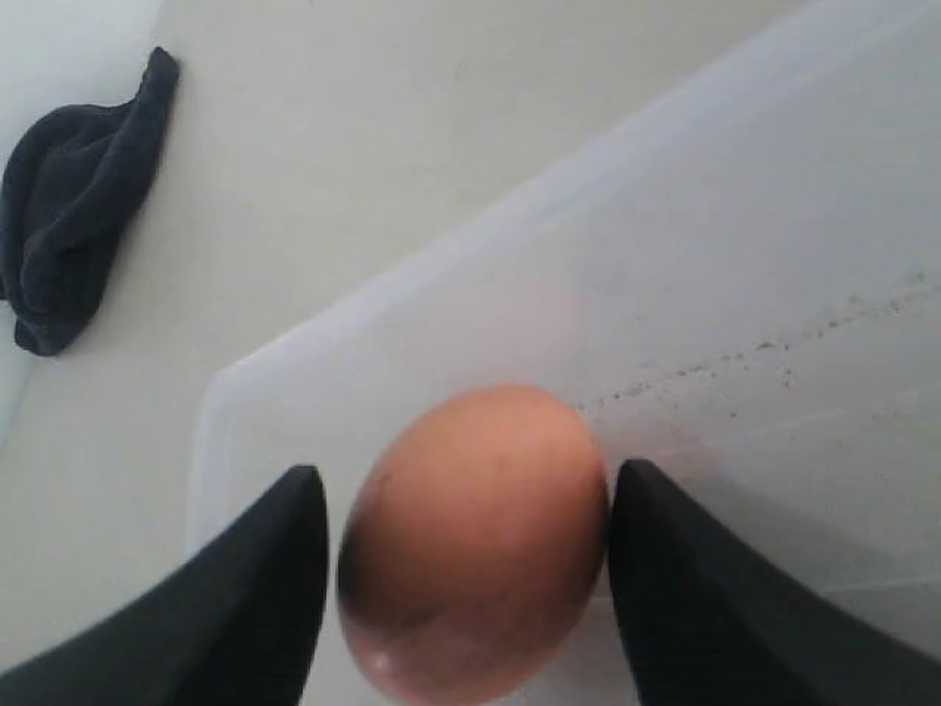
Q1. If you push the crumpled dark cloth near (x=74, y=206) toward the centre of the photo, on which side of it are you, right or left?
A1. left

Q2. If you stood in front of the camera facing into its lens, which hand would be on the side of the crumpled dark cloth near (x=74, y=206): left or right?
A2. right

